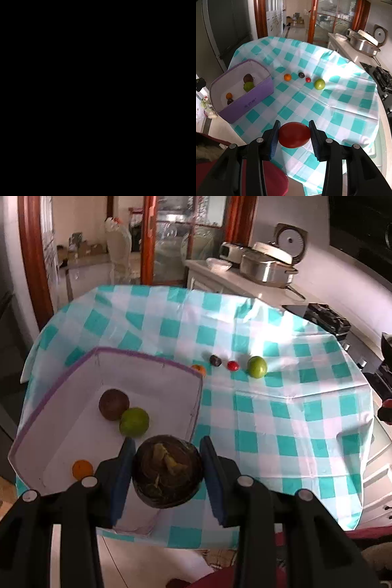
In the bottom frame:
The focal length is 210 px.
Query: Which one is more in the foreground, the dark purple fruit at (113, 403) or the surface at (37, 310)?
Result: the dark purple fruit at (113, 403)
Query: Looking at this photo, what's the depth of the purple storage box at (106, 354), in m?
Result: 0.409 meters
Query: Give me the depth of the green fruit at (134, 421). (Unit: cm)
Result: 36.7 centimeters
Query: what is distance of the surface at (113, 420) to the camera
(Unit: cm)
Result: 41.3 centimeters
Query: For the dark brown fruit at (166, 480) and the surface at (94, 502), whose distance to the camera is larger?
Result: the dark brown fruit at (166, 480)
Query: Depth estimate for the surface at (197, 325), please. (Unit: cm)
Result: 60.4 centimeters
